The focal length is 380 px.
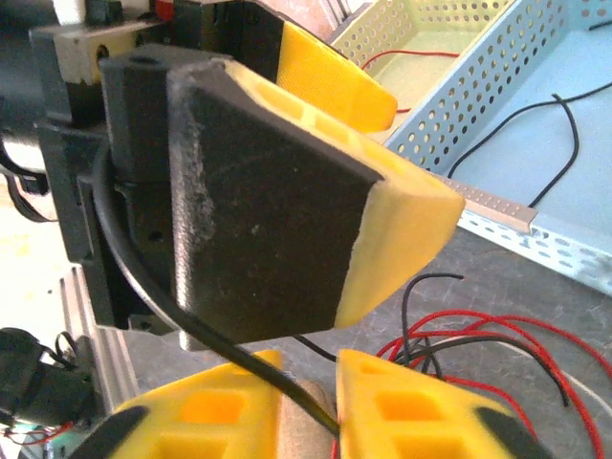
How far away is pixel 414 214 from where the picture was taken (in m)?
0.072

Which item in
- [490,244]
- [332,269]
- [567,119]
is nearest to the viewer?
[332,269]

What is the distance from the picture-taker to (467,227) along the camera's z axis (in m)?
0.326

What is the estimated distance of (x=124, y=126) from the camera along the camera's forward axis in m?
0.063

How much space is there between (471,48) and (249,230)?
1.189ft

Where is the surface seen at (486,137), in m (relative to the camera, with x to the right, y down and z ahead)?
(0.180, -0.091, 0.380)

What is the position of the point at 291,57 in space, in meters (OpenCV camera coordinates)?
(-0.008, -0.073, 0.162)

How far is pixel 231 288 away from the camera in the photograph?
7.4cm

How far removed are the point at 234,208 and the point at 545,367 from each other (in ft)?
0.870

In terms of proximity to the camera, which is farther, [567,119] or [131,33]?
[567,119]

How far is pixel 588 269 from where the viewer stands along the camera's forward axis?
238 mm

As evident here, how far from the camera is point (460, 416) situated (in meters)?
0.061

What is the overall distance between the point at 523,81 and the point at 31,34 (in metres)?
0.442

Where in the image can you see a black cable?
(210, 330)

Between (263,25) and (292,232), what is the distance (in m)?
0.124

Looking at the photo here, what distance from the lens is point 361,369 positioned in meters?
0.078

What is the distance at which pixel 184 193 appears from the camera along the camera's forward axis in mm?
64

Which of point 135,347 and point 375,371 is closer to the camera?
point 375,371
